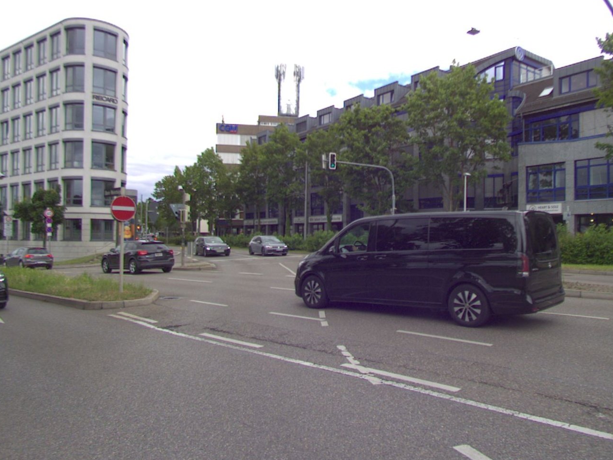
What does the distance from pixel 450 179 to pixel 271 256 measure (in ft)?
50.8

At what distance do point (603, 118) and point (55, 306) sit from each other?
3362 centimetres

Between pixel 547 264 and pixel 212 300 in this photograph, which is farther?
pixel 212 300

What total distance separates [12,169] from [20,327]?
169 feet

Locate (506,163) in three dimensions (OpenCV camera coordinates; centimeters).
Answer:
(1762, -566, 4065)

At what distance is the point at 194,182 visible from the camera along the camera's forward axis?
80.2 metres

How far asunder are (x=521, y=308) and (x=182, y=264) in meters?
16.8

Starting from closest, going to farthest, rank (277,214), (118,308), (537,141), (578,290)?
(578,290) < (118,308) < (537,141) < (277,214)

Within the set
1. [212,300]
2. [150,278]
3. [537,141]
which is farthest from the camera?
[537,141]

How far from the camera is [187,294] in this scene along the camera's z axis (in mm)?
13359

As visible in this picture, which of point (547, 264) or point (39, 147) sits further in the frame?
point (39, 147)

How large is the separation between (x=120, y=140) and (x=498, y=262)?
46.3m

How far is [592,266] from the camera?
6202 mm

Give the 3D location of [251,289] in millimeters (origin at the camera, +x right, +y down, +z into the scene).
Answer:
(-1578, 1701, 14201)

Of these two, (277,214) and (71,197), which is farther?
(277,214)

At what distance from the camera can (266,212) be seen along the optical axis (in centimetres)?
7006

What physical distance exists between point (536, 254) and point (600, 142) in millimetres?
29611

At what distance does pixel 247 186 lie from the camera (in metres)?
61.7

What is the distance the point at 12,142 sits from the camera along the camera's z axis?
5279 cm

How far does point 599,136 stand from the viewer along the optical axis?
99.9 ft

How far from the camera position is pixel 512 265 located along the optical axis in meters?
6.85

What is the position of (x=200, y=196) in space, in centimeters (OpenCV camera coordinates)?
(-1647, -516, 7627)

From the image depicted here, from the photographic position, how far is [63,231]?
45866 mm
